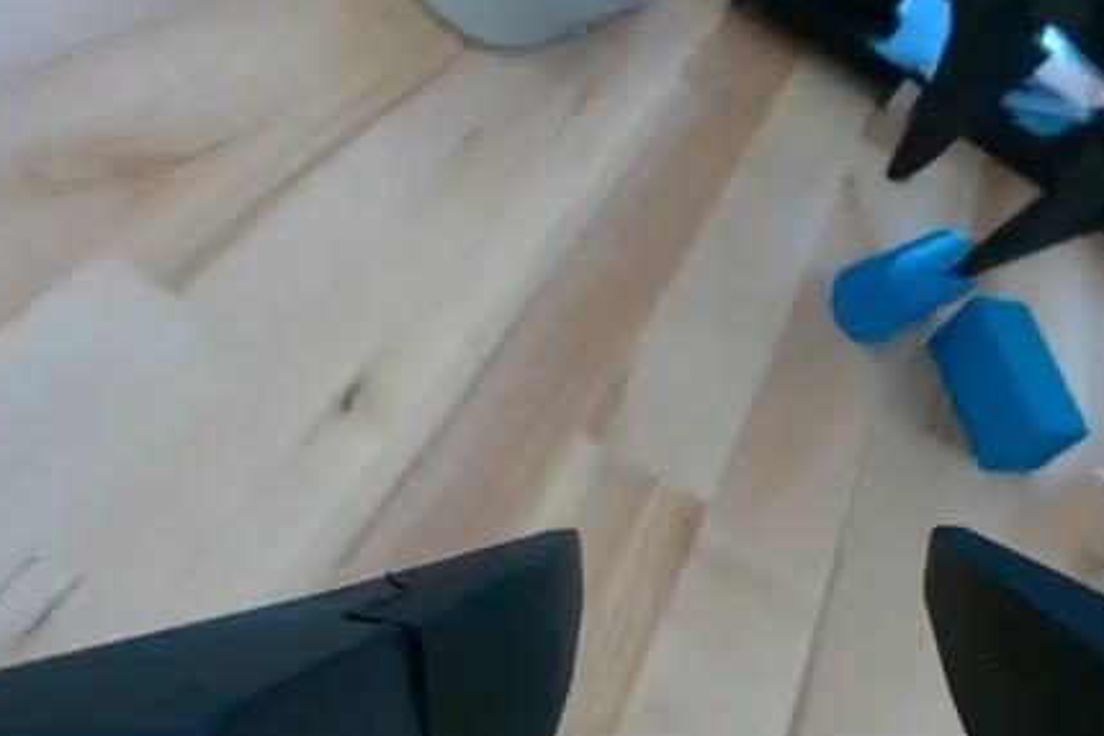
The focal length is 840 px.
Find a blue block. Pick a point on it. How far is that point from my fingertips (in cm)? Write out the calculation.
Where the fingertips would meet: at (754, 568), depth ≈ 11.0 cm
Blue block: at (992, 353), depth ≈ 31.2 cm
Ahead = object depth - fingertip depth = 31.2 - 11.0 = 20.2 cm
Right of the fingertips ≈ 10.8 cm
Down from the fingertips ≈ -4.5 cm
Distance = √(ahead² + right² + down²) = √(20.2² + 10.8² + (-4.5)²) = 23.3 cm
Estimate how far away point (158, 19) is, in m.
0.264
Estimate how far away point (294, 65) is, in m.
0.278
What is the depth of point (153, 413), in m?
0.200
